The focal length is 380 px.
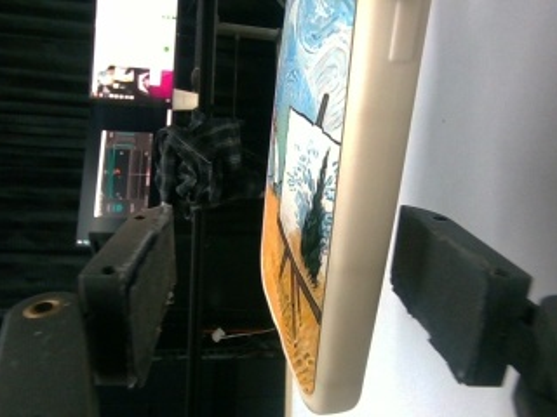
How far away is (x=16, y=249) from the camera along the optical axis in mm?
1545

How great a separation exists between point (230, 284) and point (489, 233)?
1279 mm

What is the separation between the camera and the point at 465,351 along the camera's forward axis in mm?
75

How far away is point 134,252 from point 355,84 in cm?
5.6

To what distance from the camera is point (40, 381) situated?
0.05 metres

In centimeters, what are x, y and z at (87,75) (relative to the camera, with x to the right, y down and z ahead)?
(-85.9, -60.1, 164.0)

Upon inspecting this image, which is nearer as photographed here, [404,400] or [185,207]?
[404,400]

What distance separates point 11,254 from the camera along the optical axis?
154.0 centimetres

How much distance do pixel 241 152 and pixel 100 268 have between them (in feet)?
3.23

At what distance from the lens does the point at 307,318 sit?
0.10 meters

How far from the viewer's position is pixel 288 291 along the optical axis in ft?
0.37

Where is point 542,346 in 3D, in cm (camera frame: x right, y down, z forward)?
(4.3, 2.3, 6.4)

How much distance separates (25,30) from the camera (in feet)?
5.26

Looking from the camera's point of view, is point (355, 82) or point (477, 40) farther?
point (477, 40)

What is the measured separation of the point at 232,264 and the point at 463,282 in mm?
1345

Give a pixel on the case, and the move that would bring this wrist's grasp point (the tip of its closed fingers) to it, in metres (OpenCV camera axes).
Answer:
(336,216), offset (0.010, -0.006, -0.033)

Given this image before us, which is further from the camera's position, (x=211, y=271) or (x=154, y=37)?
(x=154, y=37)

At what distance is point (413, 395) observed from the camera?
0.694ft
